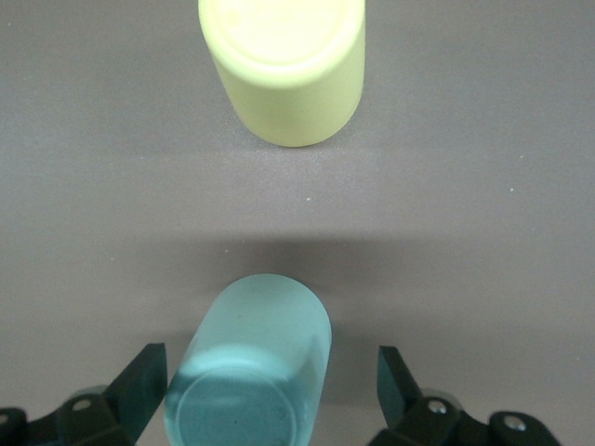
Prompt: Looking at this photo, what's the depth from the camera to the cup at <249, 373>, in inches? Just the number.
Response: 4.8

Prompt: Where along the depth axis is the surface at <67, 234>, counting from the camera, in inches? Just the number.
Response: 8.4

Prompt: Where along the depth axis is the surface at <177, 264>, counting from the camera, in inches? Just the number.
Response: 8.3

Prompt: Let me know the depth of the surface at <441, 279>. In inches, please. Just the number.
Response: 8.1

